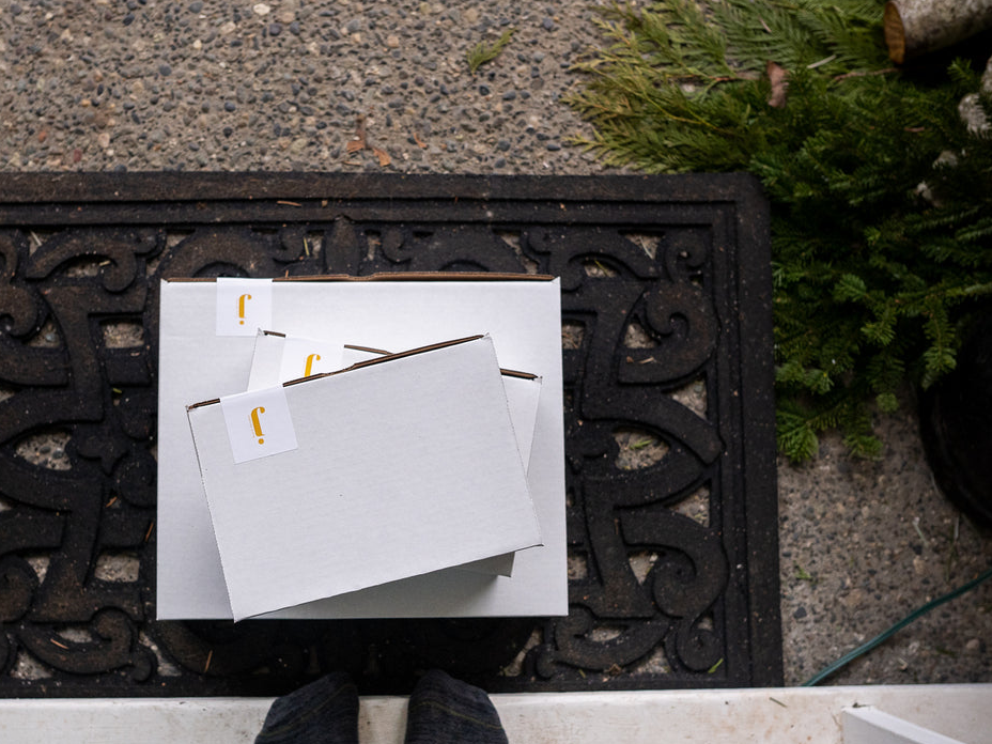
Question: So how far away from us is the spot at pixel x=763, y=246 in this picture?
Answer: 88.3 centimetres

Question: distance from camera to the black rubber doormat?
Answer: 86.8 centimetres

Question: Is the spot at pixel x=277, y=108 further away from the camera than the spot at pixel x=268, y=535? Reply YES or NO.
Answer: YES

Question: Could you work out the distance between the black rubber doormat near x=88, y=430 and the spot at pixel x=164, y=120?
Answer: 29.8 centimetres

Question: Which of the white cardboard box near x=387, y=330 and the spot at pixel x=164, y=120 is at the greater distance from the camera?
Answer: the spot at pixel x=164, y=120

